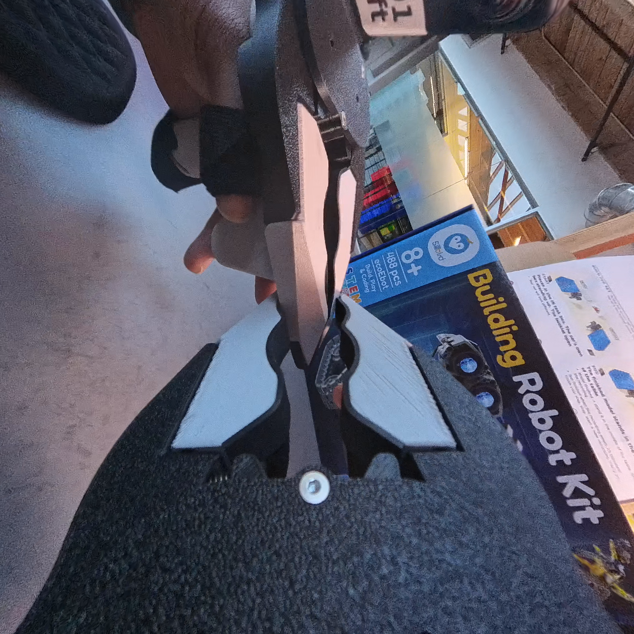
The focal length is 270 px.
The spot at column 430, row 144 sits 445 centimetres from the camera.
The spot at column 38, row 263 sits 13 centimetres from the camera.
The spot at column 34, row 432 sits 11 centimetres from the camera.
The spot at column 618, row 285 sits 38 centimetres from the camera.
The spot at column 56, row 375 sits 12 centimetres from the camera.
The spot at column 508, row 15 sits 10 centimetres from the camera.
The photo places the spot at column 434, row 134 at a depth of 446 centimetres.
